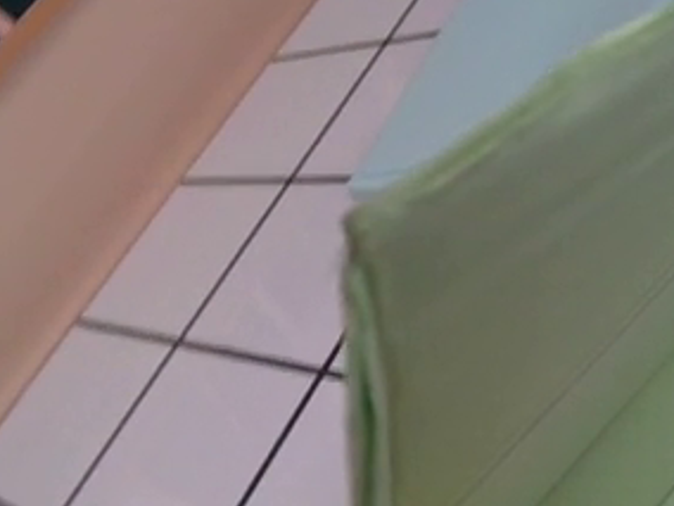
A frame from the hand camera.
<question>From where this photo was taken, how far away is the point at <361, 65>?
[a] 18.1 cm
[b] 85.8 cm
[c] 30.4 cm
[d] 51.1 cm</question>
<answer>[d]</answer>
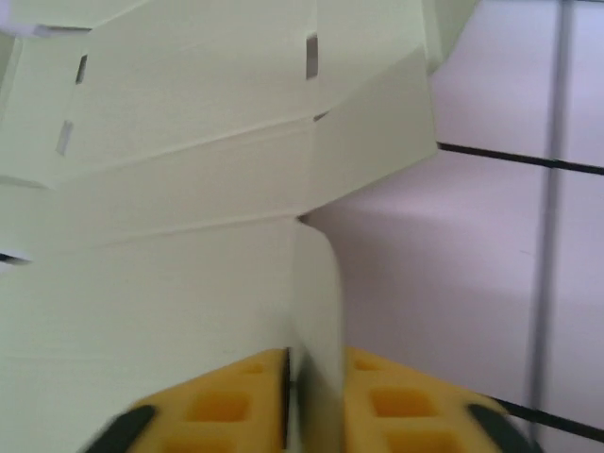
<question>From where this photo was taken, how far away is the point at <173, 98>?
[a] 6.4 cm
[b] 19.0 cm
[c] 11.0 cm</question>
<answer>[b]</answer>
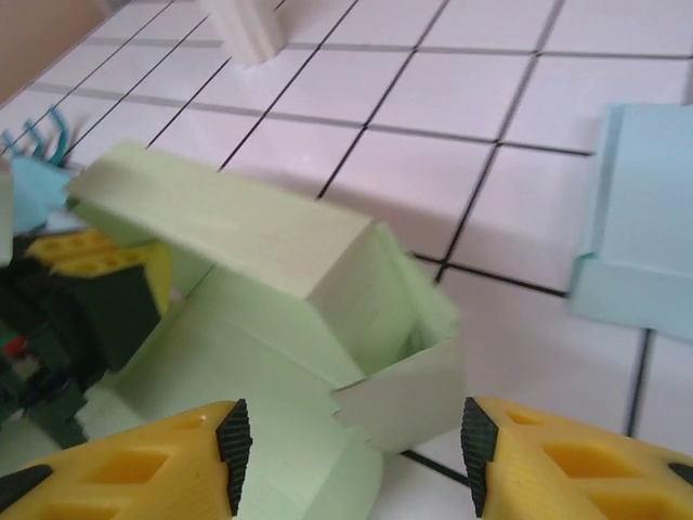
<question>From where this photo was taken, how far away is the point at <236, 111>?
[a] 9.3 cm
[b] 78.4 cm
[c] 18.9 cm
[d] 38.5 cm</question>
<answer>[d]</answer>
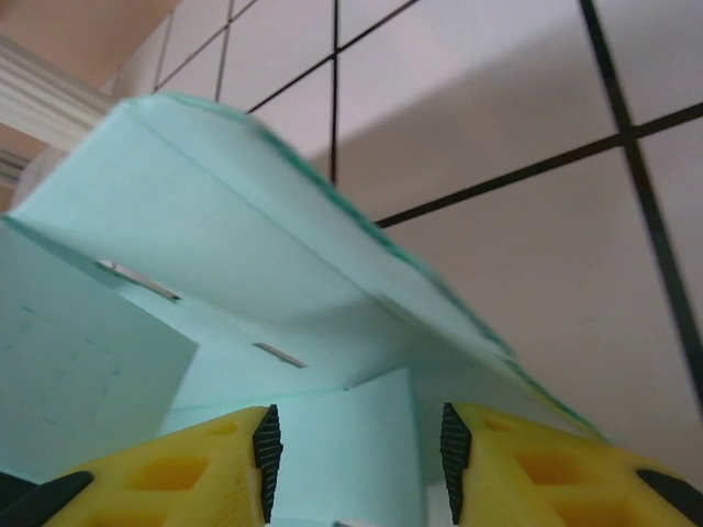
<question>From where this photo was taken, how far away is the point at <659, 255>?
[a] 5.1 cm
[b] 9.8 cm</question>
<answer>[b]</answer>
